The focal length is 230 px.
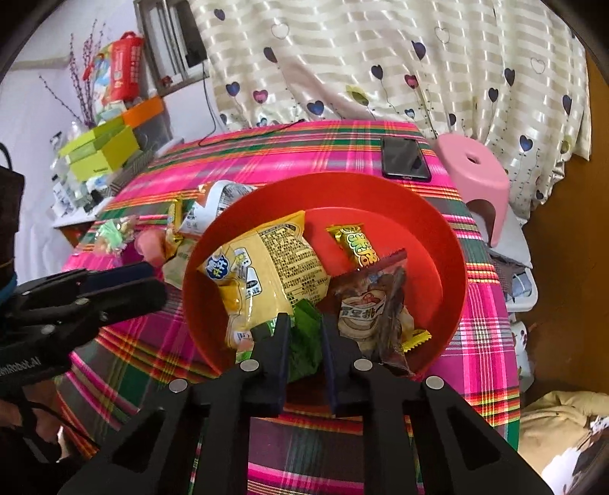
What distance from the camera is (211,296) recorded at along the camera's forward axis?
0.609ft

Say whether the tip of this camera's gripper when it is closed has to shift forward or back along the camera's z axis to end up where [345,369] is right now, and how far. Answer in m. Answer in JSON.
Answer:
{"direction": "back", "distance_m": 0.049}

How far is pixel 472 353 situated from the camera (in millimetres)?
141

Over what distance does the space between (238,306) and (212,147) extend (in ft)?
1.729

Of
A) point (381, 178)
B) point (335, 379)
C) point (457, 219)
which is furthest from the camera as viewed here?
point (457, 219)

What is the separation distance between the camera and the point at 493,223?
44.0 cm

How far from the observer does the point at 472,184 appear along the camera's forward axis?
0.393 m

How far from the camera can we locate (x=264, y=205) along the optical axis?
0.803 ft

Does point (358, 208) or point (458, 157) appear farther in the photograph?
point (458, 157)

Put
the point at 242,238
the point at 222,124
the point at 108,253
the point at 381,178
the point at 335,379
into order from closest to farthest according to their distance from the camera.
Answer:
1. the point at 335,379
2. the point at 242,238
3. the point at 381,178
4. the point at 108,253
5. the point at 222,124

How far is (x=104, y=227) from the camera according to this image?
26.8 cm

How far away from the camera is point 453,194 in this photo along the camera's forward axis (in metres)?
0.272

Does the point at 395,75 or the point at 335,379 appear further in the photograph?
the point at 395,75

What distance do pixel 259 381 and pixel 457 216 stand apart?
0.284m

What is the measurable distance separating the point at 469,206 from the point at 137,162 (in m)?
1.019

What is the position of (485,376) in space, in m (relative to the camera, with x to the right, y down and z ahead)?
(0.143, 0.093, 0.125)

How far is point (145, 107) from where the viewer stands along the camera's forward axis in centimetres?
56.5

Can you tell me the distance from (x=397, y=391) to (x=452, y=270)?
13.0 centimetres

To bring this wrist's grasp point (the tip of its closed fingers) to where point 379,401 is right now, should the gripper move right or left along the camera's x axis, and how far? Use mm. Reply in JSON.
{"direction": "right", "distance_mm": 22}

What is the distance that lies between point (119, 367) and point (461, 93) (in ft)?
2.986

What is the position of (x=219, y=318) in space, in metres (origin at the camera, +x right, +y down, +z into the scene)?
(-0.068, 0.048, 0.177)

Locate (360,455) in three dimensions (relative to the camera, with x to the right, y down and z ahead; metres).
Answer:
(0.038, 0.132, 0.113)

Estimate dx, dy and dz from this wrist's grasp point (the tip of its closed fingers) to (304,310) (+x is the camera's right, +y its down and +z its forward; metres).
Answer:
(-0.001, -0.006, 0.008)

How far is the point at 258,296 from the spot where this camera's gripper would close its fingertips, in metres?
0.039

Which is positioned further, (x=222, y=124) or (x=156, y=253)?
(x=222, y=124)

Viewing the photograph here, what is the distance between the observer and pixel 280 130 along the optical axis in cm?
52.4

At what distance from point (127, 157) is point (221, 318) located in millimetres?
719
